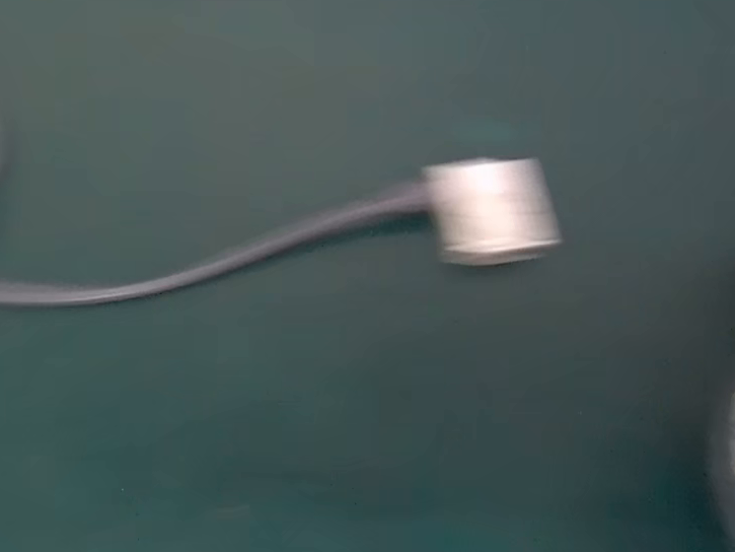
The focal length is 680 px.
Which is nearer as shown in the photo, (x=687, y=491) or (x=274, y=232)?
(x=687, y=491)

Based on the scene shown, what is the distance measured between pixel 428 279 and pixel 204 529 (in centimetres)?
13.5

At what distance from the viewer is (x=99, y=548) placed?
0.234 meters

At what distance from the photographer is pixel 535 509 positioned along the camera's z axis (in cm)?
26.1

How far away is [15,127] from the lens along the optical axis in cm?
31.7

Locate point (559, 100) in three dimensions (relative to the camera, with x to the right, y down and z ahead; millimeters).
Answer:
(88, -75, 356)

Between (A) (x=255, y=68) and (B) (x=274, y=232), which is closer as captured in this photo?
(B) (x=274, y=232)

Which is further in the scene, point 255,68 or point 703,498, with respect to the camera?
point 255,68

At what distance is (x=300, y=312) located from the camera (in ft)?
0.949

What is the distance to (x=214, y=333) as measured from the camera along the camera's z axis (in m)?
0.280

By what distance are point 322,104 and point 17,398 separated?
0.620 ft

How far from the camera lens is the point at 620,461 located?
0.902 ft

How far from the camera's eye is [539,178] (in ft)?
1.092

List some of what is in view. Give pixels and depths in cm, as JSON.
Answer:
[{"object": "silver plug", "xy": [494, 211], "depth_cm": 31.3}]

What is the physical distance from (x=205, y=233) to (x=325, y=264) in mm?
55

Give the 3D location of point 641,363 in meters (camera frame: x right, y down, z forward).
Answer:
(0.109, 0.035, 0.295)

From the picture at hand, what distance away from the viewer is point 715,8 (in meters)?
0.393

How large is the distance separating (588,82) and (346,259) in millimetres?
151
